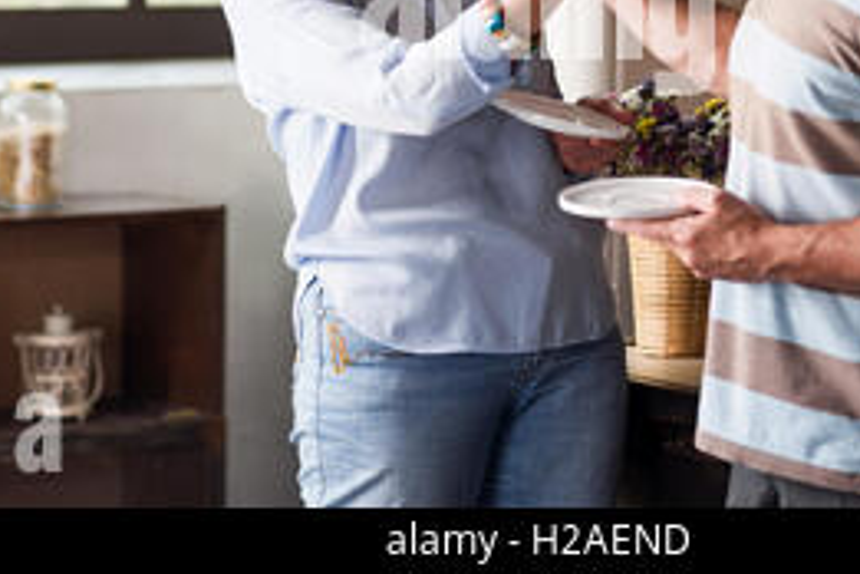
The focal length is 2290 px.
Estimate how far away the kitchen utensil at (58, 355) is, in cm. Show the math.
Edges: (61, 305), (61, 417)
Physical size ≈ 20.9 cm
Size in pixels = 417 - 305 = 112 px
Distance from the camera = focal length · physical size / size in pixels = 2290 · 20.9 / 112 = 427.3 cm
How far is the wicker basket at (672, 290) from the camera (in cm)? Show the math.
Edges: (658, 244), (664, 359)
Physical size ≈ 14.7 cm
Size in pixels = √((664 - 658)² + (359 - 244)²) = 115 px
Distance from the camera = focal length · physical size / size in pixels = 2290 · 14.7 / 115 = 292.7 cm
